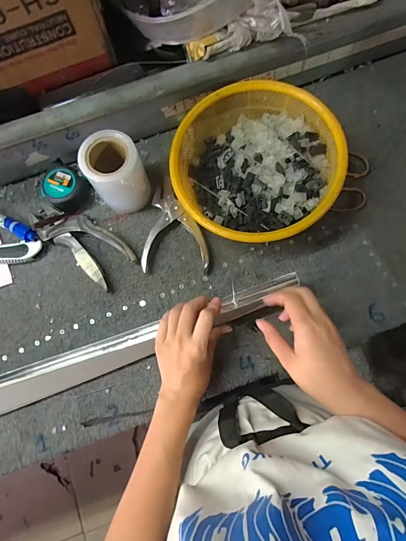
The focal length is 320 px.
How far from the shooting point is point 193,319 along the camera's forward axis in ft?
1.299

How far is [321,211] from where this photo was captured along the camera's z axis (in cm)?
40.9

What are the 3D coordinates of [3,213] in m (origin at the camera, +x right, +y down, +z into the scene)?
(-0.310, -0.089, 0.504)

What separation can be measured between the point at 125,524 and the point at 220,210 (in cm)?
39.0

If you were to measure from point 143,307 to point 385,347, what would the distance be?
45.94 inches

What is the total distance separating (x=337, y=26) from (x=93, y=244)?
49.2 cm

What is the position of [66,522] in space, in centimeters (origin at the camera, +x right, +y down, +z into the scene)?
(-50.9, 94.2, 121.2)

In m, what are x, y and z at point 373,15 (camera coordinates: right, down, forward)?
(0.259, -0.389, 0.495)

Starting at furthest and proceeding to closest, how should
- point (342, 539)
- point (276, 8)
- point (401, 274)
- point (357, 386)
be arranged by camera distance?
point (401, 274), point (276, 8), point (357, 386), point (342, 539)

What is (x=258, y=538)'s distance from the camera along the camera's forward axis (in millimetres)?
205

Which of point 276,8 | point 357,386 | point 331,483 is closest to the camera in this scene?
point 331,483

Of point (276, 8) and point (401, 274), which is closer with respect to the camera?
point (276, 8)

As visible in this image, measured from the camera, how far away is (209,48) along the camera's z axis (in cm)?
46.1

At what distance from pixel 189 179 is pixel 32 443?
42.9 cm

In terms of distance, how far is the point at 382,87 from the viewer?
547 mm

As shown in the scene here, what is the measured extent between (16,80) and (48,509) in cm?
142.7

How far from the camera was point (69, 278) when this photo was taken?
49.0 centimetres

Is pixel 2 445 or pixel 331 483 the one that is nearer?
pixel 331 483

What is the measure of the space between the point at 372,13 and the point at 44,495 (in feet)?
5.498

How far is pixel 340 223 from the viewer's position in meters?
0.497

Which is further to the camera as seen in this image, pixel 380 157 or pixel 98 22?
pixel 380 157

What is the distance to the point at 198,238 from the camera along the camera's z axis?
0.478 m

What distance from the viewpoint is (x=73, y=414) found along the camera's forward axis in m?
0.447
